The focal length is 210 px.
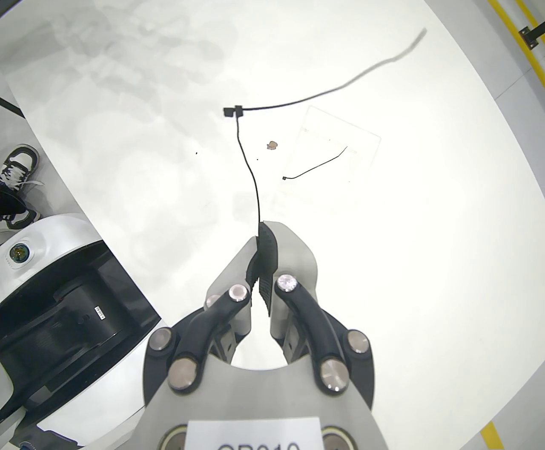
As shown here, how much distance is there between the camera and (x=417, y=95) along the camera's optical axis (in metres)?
0.287

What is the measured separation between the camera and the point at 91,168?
0.830 feet

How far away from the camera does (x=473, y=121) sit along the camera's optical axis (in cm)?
29.3

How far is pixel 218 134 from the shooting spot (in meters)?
0.267

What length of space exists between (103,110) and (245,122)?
0.601 ft

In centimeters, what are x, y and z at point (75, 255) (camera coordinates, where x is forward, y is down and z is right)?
(49.9, 7.2, -46.6)

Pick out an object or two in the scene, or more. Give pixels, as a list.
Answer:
- thin black zip tie [249,166]
- clear plastic sheet [362,140]

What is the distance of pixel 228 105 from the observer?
26.8cm

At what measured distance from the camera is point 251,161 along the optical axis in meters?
0.270

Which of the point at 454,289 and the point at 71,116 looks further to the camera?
the point at 454,289

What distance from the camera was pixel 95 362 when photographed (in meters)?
0.552

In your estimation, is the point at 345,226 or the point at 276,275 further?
the point at 345,226

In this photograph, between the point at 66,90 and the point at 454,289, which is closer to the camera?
the point at 66,90

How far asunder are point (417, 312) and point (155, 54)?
1.650 feet

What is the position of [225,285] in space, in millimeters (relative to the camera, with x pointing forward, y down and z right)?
(91, 27, -17)

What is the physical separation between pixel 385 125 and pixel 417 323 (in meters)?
0.283

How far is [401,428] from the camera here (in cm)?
27.0

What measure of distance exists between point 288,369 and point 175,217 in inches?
9.37
